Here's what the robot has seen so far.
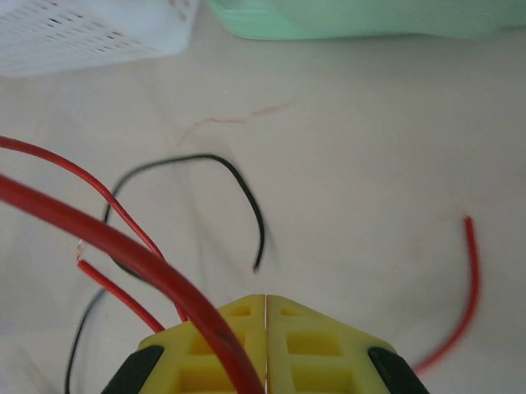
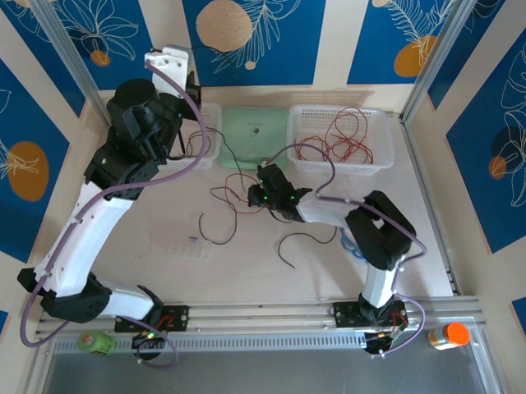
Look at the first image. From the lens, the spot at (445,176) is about 142 millimetres away.
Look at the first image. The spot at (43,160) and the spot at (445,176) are 343 millimetres apart.
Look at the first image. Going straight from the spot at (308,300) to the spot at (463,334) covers 65 millimetres.
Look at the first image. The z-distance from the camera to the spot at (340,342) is 67 millimetres.
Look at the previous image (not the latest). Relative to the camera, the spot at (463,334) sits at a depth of 126 millimetres.
